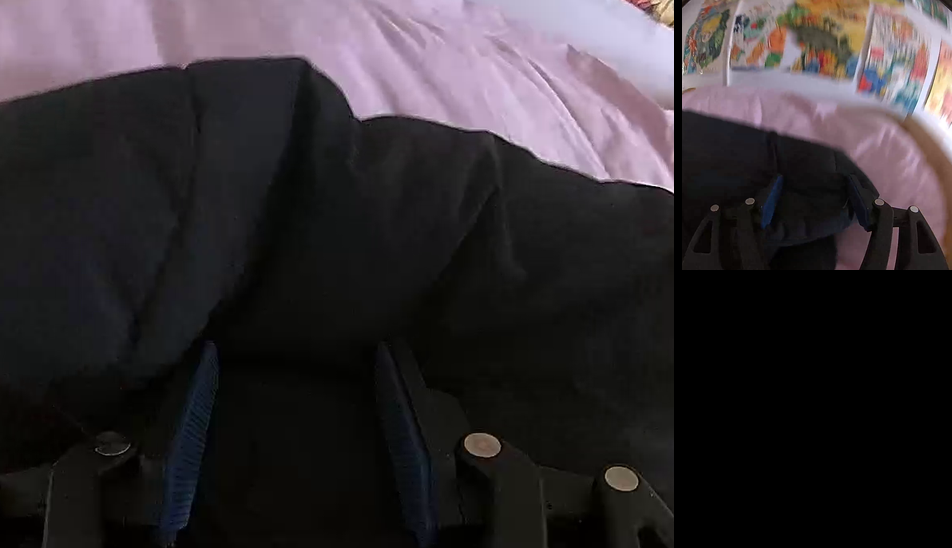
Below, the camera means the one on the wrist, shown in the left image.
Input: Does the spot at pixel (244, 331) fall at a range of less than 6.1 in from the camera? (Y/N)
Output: Y
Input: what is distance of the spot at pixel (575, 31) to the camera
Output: 17.2 in
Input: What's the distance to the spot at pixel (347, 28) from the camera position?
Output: 9.5 in
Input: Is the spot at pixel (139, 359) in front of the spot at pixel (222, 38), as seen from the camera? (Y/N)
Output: Y
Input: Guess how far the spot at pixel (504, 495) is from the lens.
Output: 2.7 in
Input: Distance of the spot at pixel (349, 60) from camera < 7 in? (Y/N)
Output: N
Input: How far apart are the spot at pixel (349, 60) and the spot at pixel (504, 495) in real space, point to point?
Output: 8.7 in
